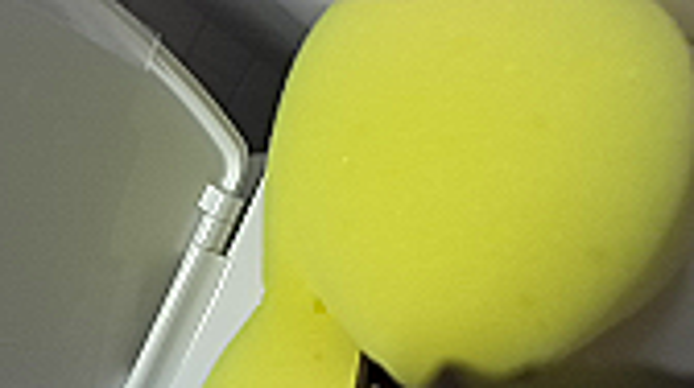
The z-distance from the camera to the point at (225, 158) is 260 mm.
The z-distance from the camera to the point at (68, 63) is 206 mm.
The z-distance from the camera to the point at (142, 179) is 240 mm.
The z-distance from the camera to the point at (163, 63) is 215 mm.
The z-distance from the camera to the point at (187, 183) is 255 mm.
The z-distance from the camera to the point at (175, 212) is 255 mm.
